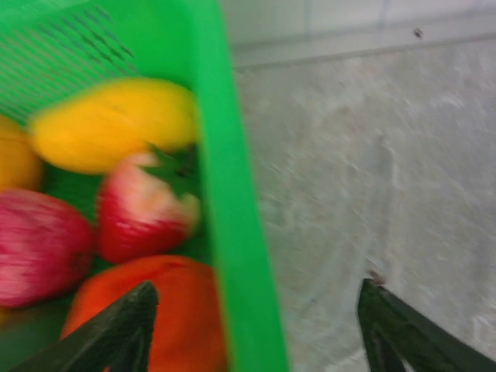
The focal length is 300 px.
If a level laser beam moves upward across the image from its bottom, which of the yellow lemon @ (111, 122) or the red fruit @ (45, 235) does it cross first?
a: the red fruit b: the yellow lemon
a
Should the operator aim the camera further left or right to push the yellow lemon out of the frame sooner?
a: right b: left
a
